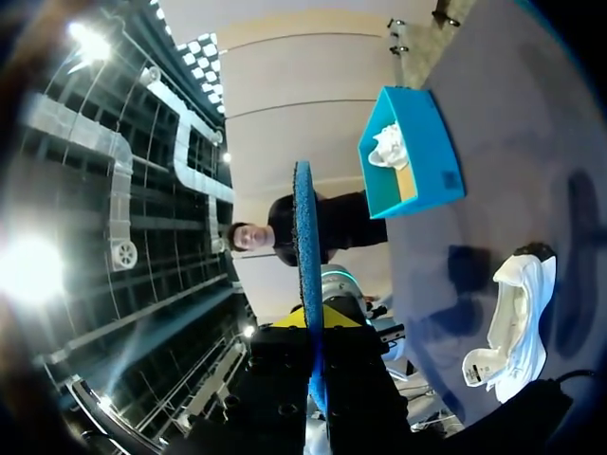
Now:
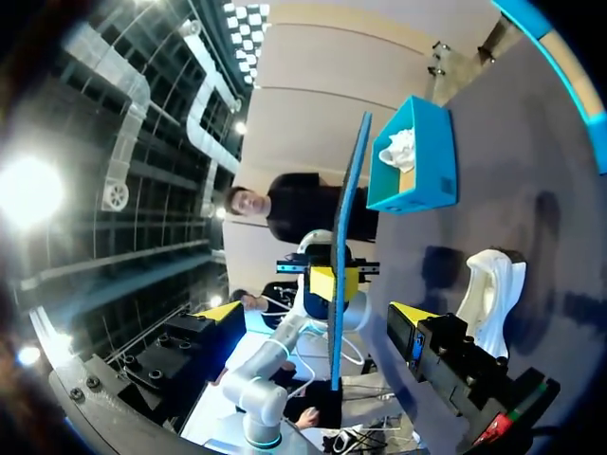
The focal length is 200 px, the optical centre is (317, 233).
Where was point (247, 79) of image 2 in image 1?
[220, 109]
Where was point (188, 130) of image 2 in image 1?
[177, 173]
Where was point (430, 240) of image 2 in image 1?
[448, 239]
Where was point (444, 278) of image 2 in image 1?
[473, 279]
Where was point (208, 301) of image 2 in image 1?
[241, 333]
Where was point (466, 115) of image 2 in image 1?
[450, 91]
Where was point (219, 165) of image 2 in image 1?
[217, 199]
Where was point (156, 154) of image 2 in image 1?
[153, 205]
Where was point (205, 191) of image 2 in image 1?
[210, 227]
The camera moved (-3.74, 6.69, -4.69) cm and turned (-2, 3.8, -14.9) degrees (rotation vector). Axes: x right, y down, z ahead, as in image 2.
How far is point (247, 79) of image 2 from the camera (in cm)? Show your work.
In image 1: (220, 109)
Lens distortion: too large to triangulate
Estimated depth ≈ 416.5 cm
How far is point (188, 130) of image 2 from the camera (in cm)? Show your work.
In image 1: (177, 173)
Lens distortion: too large to triangulate
Estimated depth ≈ 350.3 cm
